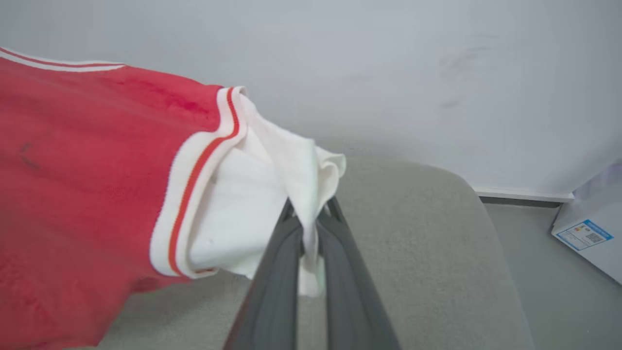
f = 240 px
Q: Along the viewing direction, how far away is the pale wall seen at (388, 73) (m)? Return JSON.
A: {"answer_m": 0.471}
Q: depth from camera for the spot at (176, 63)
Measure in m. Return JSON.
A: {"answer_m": 0.491}
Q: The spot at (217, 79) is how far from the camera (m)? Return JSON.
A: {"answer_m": 0.512}
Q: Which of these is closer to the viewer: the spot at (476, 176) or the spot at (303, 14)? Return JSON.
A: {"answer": "spot at (303, 14)"}
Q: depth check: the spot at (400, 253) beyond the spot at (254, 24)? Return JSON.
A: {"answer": false}
